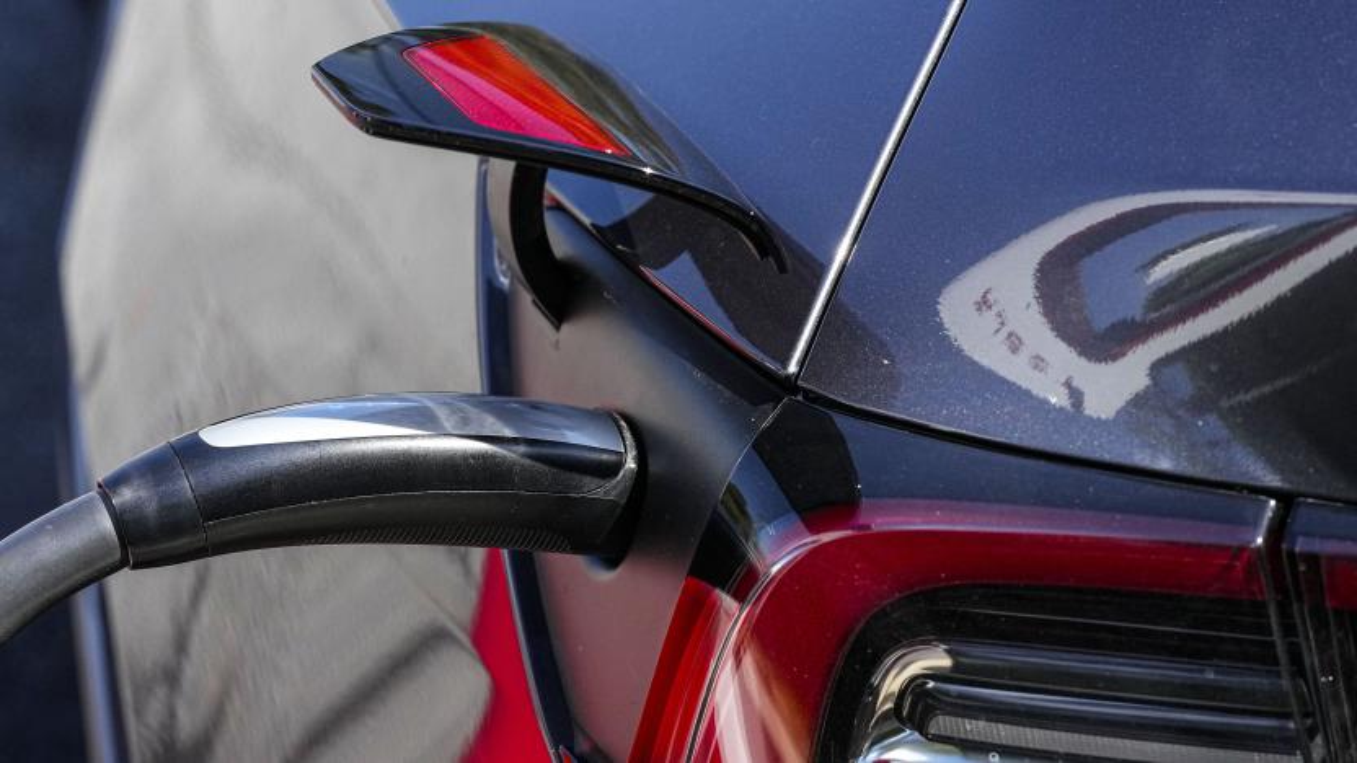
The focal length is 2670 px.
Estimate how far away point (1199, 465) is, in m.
0.793
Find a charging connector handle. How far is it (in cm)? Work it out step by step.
Position in the image: (384, 476)
Edge pixels: (105, 491), (633, 467)
Size in pixels = sqrt((633 - 105)^2 + (491 - 467)^2) = 529 px
Actual size ≈ 16.9 cm
Depth = focal length * actual size / size in pixels = 2670 * 16.9 / 529 = 85.3 cm
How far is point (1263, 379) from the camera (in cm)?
80.0
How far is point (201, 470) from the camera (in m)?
0.832
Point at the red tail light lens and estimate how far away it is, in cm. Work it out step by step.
Position in the image: (506, 93)
Edge pixels: (411, 48), (628, 154)
Size in pixels = sqrt((628 - 411)^2 + (154 - 48)^2) = 242 px
Actual size ≈ 7.8 cm
Depth = focal length * actual size / size in pixels = 2670 * 7.8 / 242 = 86.1 cm
